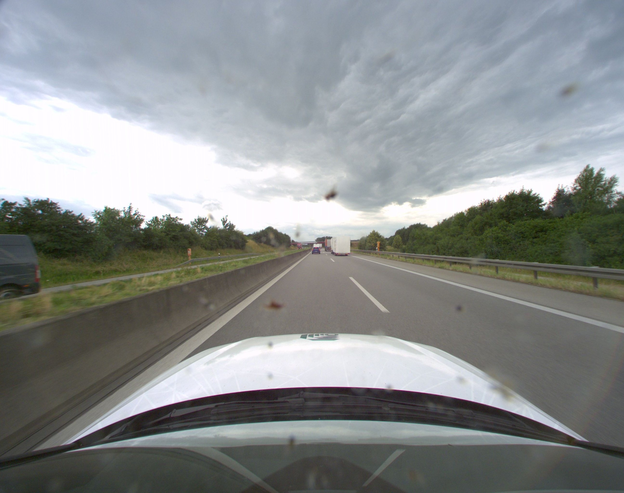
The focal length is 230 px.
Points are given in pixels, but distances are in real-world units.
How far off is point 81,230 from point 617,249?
50.3 m

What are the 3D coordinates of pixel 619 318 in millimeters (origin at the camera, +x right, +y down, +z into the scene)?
(6036, 1443, 4646)

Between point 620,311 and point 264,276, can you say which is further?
point 264,276

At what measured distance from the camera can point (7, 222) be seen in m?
18.1

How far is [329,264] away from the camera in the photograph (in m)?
19.3

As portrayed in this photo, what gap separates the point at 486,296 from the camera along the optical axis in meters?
6.67

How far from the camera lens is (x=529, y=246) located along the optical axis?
30.6 metres

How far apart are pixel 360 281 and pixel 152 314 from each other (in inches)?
314

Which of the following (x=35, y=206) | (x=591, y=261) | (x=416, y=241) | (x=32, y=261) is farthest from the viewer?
(x=416, y=241)

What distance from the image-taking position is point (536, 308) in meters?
5.51

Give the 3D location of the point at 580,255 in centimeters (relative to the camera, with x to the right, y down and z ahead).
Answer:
(2441, 93, 2159)

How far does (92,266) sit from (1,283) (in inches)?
119

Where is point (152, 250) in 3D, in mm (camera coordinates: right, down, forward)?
(-22036, 694, 31309)

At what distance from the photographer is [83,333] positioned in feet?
8.57

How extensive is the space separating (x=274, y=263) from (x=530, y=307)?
11.2 metres

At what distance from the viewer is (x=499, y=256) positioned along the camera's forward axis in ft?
107

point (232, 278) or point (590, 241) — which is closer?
point (232, 278)

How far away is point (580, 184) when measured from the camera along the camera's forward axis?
35681mm

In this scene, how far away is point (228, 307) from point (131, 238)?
2971cm

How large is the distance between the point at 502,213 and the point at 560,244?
769 inches

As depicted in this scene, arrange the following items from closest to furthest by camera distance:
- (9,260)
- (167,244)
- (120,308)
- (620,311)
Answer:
1. (120,308)
2. (620,311)
3. (9,260)
4. (167,244)

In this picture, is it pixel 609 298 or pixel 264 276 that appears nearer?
pixel 609 298

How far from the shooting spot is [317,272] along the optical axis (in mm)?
13700
